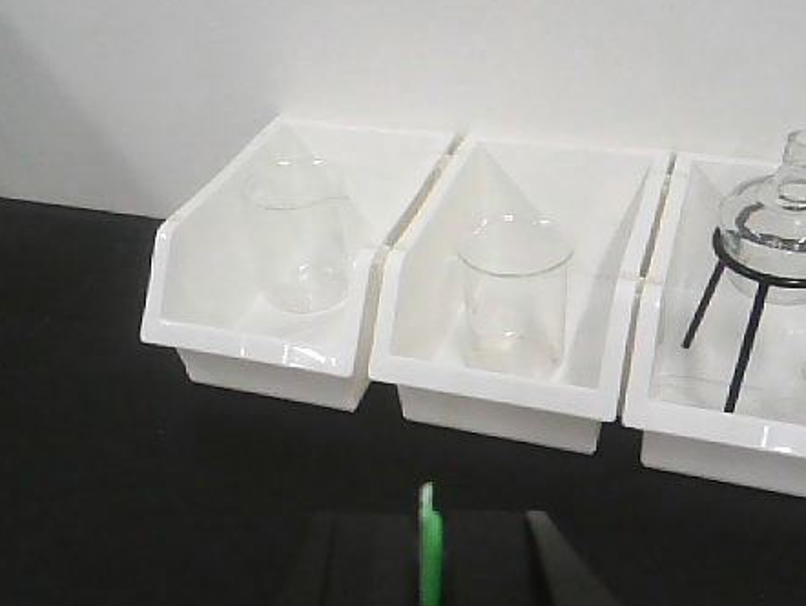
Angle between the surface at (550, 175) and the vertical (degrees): 13 deg
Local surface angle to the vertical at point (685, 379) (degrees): 83 deg
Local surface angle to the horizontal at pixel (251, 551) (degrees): 0 deg
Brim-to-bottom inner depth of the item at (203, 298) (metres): 0.104 m
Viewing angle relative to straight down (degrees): 55 deg
